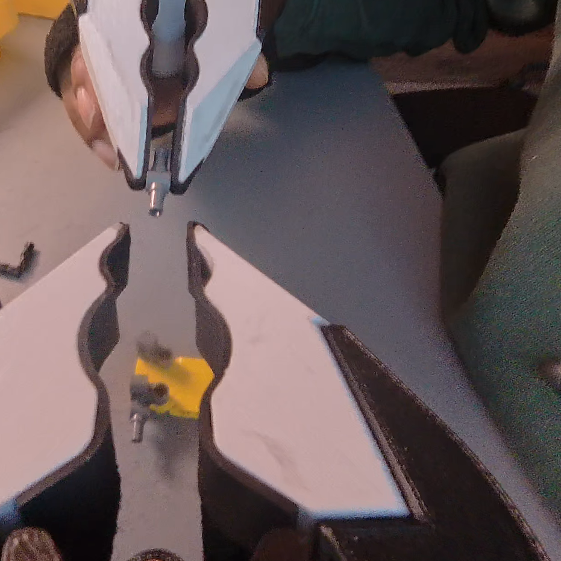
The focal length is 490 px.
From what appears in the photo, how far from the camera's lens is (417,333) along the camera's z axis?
0.254 meters

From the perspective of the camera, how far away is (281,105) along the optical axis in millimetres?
351

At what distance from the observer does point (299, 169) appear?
312 millimetres

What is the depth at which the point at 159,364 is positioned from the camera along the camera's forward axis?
20.5 centimetres

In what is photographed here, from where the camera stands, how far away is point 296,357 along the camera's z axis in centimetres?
9.2

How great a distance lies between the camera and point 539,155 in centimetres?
23.7

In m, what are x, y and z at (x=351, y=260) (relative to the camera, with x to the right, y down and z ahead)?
(0.033, -0.011, 0.274)

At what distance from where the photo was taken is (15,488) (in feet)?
0.194

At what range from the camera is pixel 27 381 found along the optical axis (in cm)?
7.5

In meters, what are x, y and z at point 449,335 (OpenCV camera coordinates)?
(0.075, 0.027, 0.255)

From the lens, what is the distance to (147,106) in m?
0.150

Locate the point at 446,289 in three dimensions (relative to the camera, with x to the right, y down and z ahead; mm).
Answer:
(77, 5, 268)
